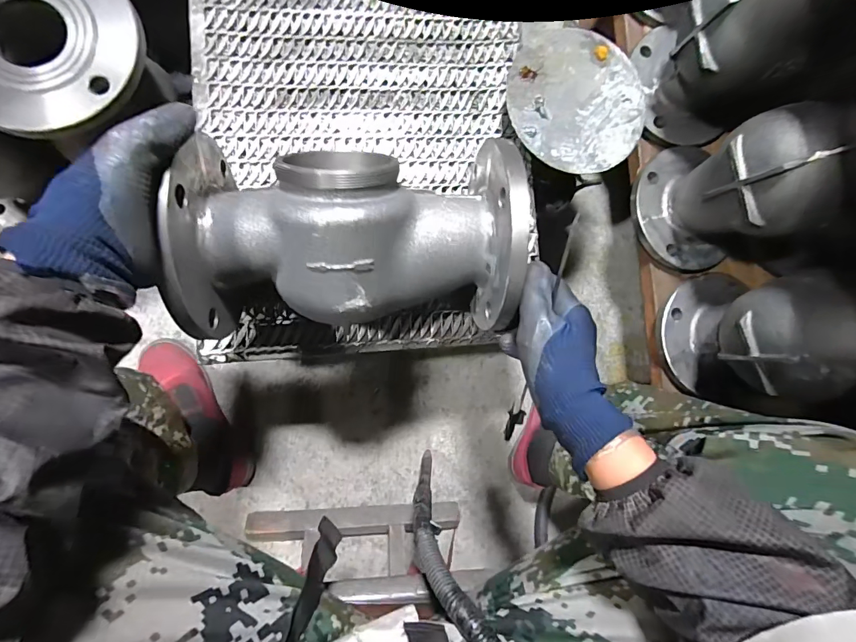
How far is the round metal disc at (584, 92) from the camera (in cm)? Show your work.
Edge pixels: (575, 27), (575, 175)
Real span ≈ 17.0 cm
Span in pixels = 175 − 27 = 148 px
Focal length ≈ 410 px
Distance = focal length × real span / span in pixels = 410 × 17.0 / 148 = 47.1 cm
